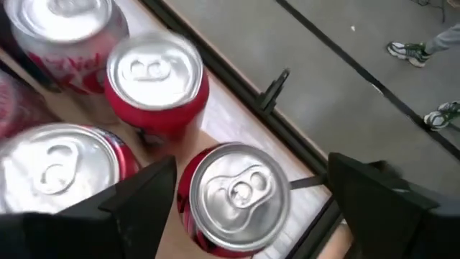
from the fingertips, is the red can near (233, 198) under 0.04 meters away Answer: Yes.
